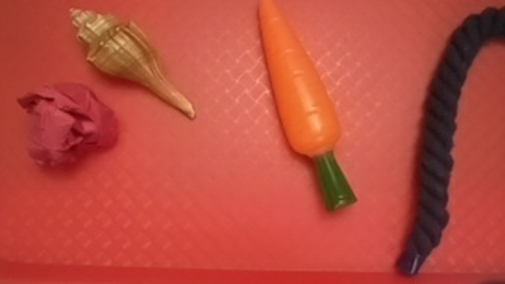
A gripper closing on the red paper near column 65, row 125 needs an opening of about 4.5 centimetres.
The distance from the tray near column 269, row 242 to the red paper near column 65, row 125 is 12.7 centimetres.
